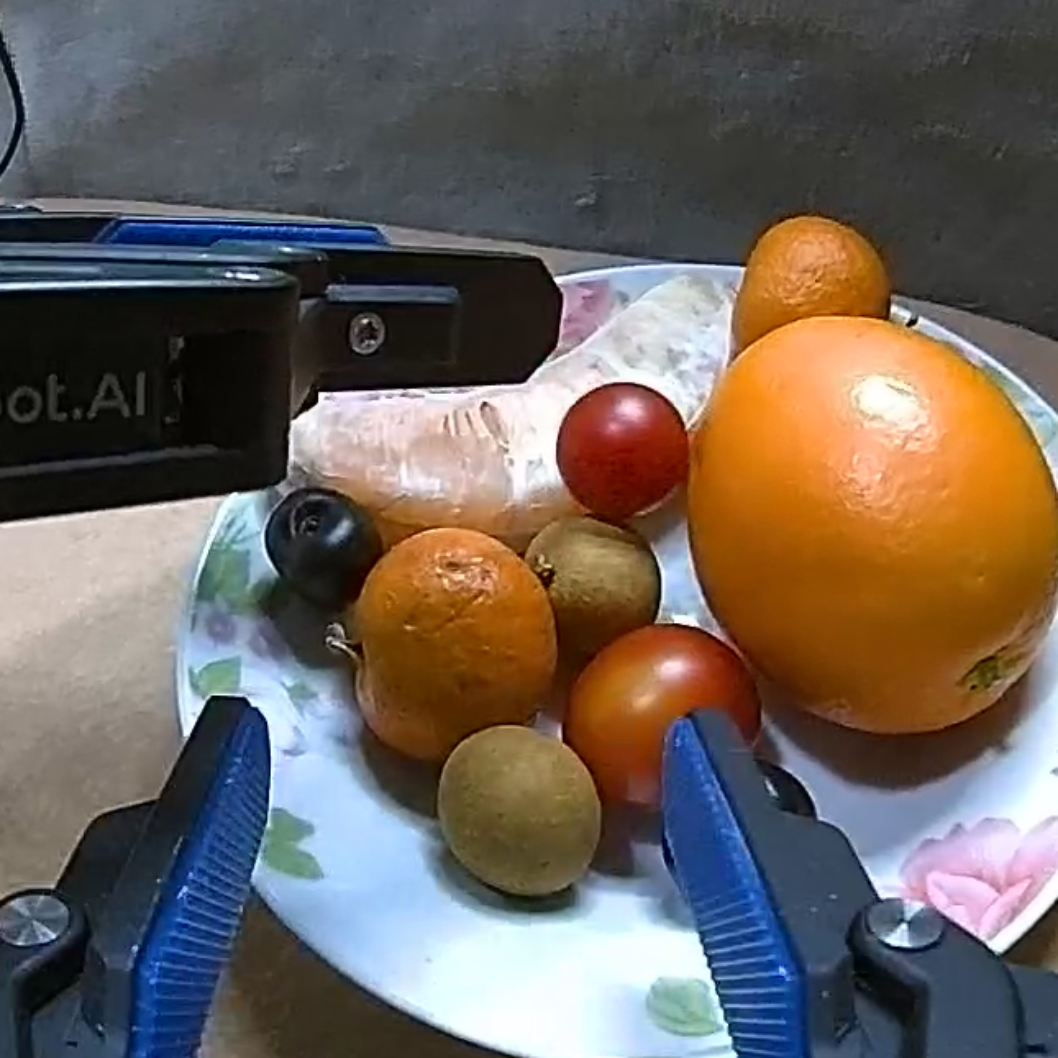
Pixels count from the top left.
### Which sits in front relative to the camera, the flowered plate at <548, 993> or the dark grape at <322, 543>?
flowered plate

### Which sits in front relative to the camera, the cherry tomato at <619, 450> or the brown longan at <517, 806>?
brown longan

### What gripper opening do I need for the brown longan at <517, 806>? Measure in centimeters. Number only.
2.6

